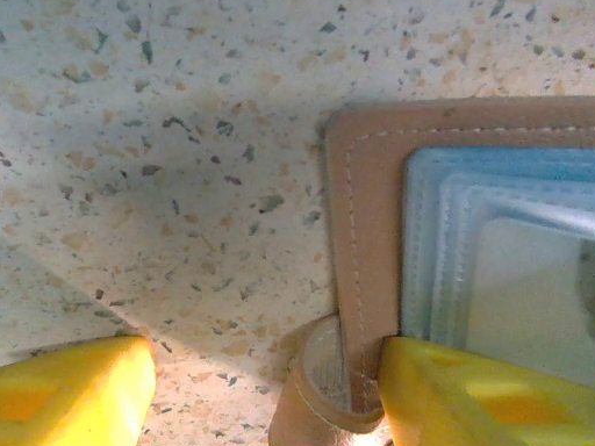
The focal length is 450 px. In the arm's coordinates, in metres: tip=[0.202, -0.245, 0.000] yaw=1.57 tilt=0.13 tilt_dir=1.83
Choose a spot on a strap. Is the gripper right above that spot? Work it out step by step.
Strap: at (316, 433)
Going straight down, the gripper lands at: (264, 356)
Error right in the picture: about 0.009 m
Error up in the picture: about -0.012 m
Picture right, in the arm's axes = (cos(yaw), sin(yaw)) = (cos(1.57), sin(1.57)) = (0.001, 1.000)
Picture up, in the arm's axes = (-sin(yaw), cos(yaw)) = (-1.000, 0.001)
Move = error right * picture right + error up * picture up = 0.009 * (0.001, 1.000) + (-0.012) * (-1.000, 0.001) = (0.012, 0.009) m
New position = tip + move = (0.202, -0.245) + (0.012, 0.009) = (0.214, -0.236) m
Length of the move = sqrt(0.012^2 + 0.009^2) = 0.015 m
Lined up (within 0.02 m)? 0.015 < 0.02, so yes
